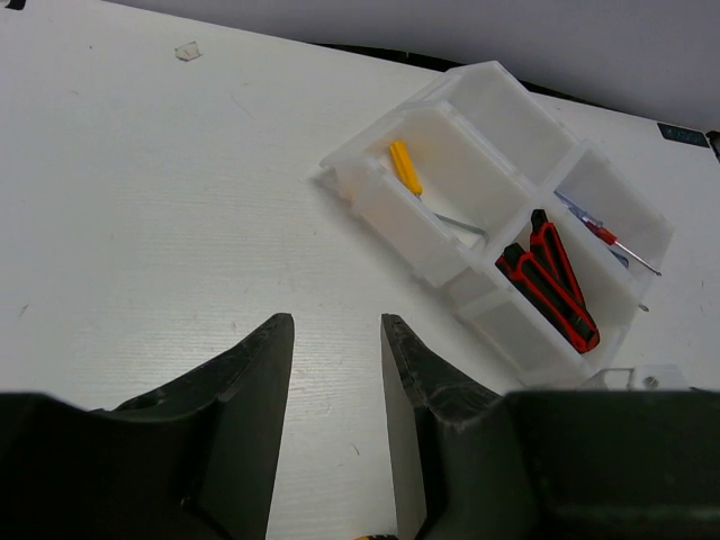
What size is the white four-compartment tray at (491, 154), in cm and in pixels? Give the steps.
Physical size: about 33.5 cm
Edge pixels: (399, 104), (627, 332)
Apparent size = sqrt((627 - 399)^2 + (332 - 104)^2) = 322 px
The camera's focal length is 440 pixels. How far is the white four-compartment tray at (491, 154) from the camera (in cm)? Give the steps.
Distance from the camera = focal length * physical size / apparent size = 440 * 33.5 / 322 = 45.8 cm
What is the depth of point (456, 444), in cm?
4.7
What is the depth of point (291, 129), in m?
0.474
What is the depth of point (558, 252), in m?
0.427
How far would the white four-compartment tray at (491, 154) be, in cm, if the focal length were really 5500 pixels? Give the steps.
Distance from the camera = focal length * physical size / apparent size = 5500 * 33.5 / 322 = 572.2 cm
